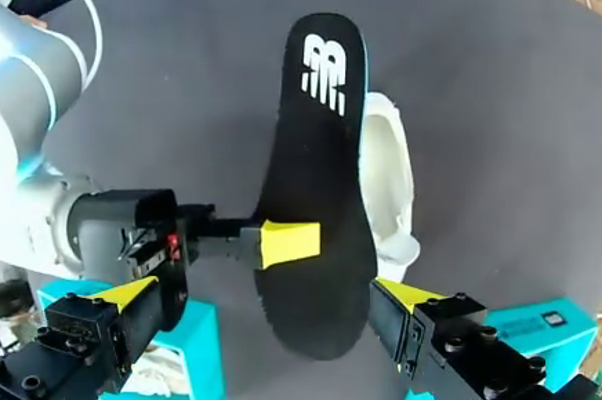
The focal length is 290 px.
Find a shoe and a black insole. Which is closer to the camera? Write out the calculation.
Shoe: pixel (384, 162), depth ≈ 33.4 cm
Black insole: pixel (314, 297), depth ≈ 18.2 cm
Depths: 18.2 < 33.4
Closer: black insole
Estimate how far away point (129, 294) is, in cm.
8.7
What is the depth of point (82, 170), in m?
0.53
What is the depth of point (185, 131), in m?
0.47
